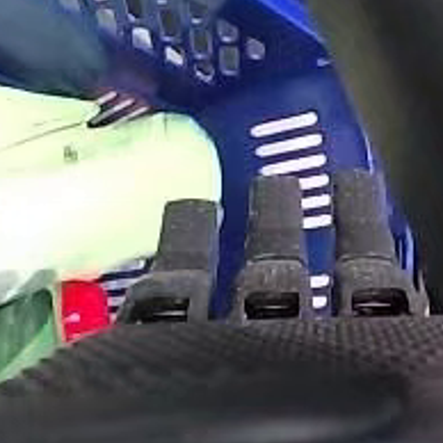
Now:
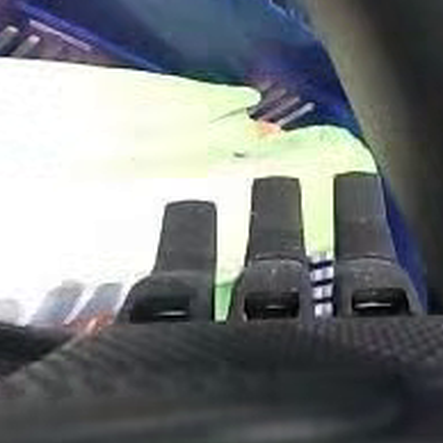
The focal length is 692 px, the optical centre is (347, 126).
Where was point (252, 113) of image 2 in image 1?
[93, 122]
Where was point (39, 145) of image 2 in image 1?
out of view
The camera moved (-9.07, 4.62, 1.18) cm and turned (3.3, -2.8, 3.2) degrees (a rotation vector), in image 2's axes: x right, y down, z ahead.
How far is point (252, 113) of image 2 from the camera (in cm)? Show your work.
Match in image 1: (93, 122)
Lens distortion: small
Without the rotation = (93, 122) rotated by (-3.3, 2.8, -3.2) degrees = (132, 175)
Disparity in x = 132 − 252 = -120 px
Pixels from centre = 132 − 347 = -215 px
Depth = (focal length × move right − pixels from centre × move ahead) ÷ disparity = (692 × (-9.07) − (-215) × 1.18) ÷ (-120) = (-6276.44 − (-253.7)) ÷ (-120) = -6022.74 ÷ (-120) = 50.2 cm
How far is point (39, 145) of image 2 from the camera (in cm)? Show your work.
Match in image 1: out of view, so can't triangulate
Depth by eye ≈ 35.0 cm
